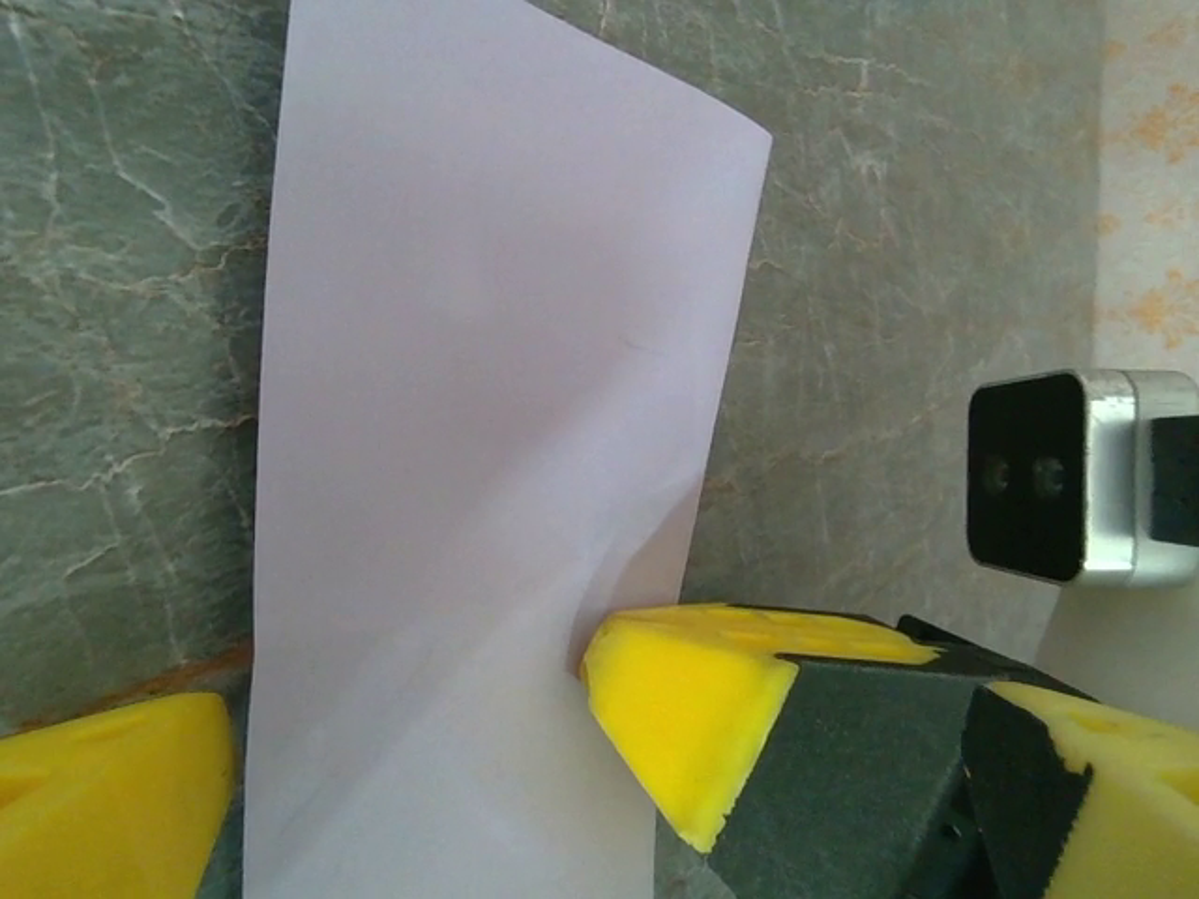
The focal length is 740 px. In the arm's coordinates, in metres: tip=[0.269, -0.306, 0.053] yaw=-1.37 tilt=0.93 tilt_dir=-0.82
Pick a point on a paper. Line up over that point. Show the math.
Paper: at (514, 214)
Spot straight below the gripper: (421, 665)
Gap right in the picture: about 0.020 m
Gap up in the picture: about 0.077 m
Picture right, in the arm's axes = (cos(yaw), sin(yaw)) = (cos(-1.37), sin(-1.37)) = (0.199, -0.980)
Picture up, in the arm's axes = (-sin(yaw), cos(yaw)) = (0.980, 0.199)
Move = gap right * picture right + gap up * picture up = 0.020 * (0.199, -0.980) + 0.077 * (0.980, 0.199) = (0.079, -0.004) m
Target = tip + move = (0.269, -0.306) + (0.079, -0.004) = (0.348, -0.310) m
Distance to move = sqrt(0.079^2 + (-0.004)^2) = 0.079 m
Lined up already (within 0.02 m)? 0.079 >= 0.02, so no
